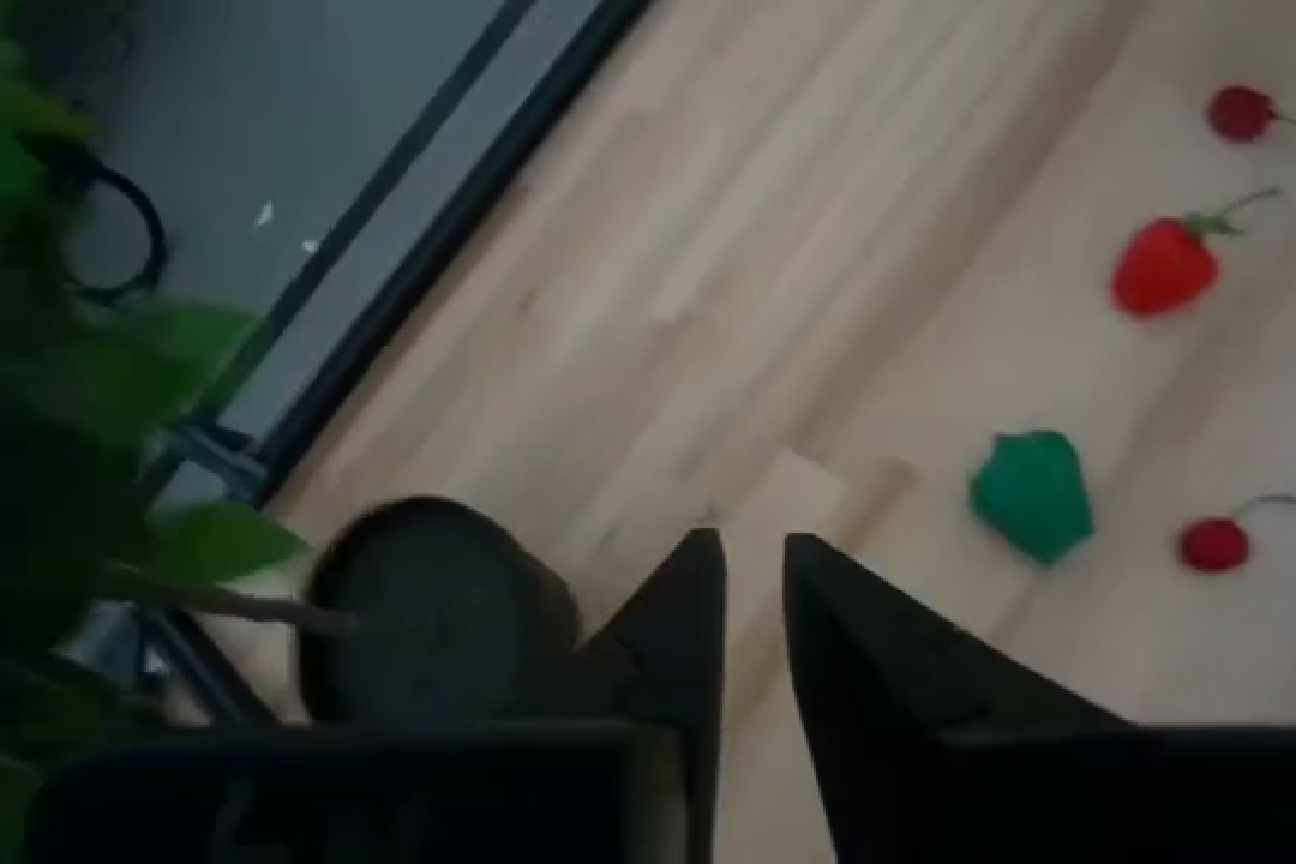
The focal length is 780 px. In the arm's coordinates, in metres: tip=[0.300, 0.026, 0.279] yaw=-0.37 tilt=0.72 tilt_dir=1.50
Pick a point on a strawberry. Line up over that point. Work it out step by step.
Strawberry: pixel (1170, 267)
Going straight down, the gripper lands at: (853, 667)
Error right in the image ≈ 0.158 m
Error up in the image ≈ 0.172 m
Image right, in the arm's axes = (cos(yaw), sin(yaw)) = (cos(-0.37), sin(-0.37)) = (0.932, -0.362)
Image up, in the arm's axes = (-sin(yaw), cos(yaw)) = (0.362, 0.932)
Move = error right × image right + error up × image up = 0.158 × (0.932, -0.362) + 0.172 × (0.362, 0.932) = (0.210, 0.103) m
Target = tip + move = (0.300, 0.026) + (0.210, 0.103) = (0.510, 0.129) m
Length of the move = √(0.210² + 0.103²) = 0.234 m
Lined up already (within 0.02 m)? 0.234 ≥ 0.02, so no
